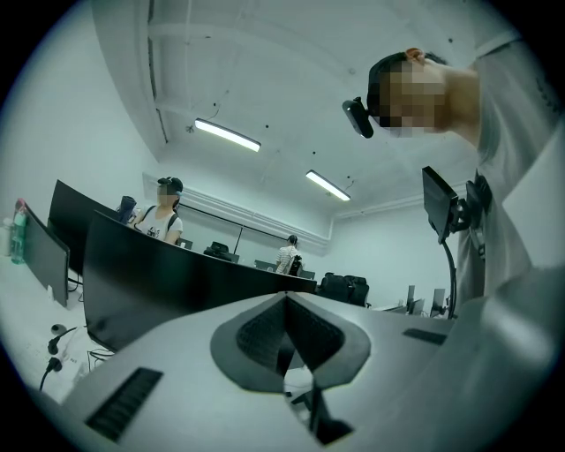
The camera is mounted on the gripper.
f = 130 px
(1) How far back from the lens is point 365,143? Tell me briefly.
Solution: The camera is 1.94 m from point 365,143.
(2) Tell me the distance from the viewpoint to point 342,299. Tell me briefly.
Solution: I'd estimate 1.39 m.
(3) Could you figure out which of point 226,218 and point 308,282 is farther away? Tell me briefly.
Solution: It would be point 226,218.
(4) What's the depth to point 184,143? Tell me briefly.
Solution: Point 184,143 sits about 2.69 m away.
